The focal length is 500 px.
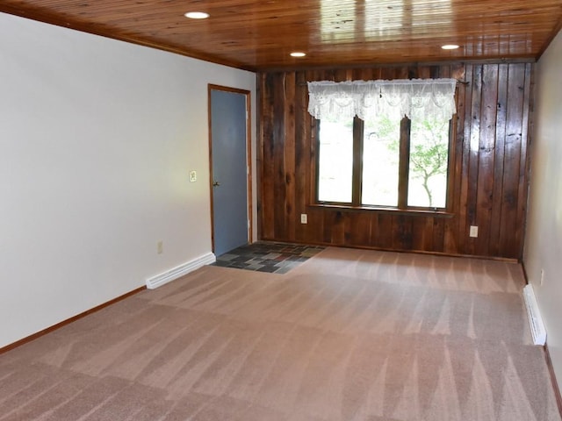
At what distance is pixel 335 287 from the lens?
4.49m

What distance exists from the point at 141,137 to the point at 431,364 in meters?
2.89

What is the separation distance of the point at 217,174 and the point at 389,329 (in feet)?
8.83

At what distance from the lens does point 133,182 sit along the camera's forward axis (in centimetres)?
417

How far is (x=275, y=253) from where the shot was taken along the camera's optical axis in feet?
18.9

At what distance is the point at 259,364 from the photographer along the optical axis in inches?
118

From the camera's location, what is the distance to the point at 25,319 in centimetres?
326

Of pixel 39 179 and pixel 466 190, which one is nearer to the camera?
pixel 39 179

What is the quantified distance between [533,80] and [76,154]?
14.2ft

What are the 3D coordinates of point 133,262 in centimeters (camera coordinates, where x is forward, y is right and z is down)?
(424, -126, 45)

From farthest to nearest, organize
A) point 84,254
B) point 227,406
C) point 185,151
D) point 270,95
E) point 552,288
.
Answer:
point 270,95 → point 185,151 → point 84,254 → point 552,288 → point 227,406

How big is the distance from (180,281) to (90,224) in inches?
46.2

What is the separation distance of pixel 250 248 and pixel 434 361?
10.6 feet

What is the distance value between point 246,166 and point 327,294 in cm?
227

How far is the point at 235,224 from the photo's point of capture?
5.88m

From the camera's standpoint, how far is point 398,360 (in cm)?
305

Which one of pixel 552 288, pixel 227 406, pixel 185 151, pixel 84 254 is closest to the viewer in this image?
pixel 227 406

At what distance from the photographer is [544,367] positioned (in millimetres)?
2918

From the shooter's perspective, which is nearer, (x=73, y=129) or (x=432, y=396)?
(x=432, y=396)

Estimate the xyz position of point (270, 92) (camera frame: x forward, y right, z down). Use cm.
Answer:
(603, -12, -144)

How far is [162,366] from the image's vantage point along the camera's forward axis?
9.73 ft

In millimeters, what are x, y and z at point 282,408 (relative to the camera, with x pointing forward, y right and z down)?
(2531, 7, 1012)

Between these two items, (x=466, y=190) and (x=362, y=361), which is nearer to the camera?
(x=362, y=361)
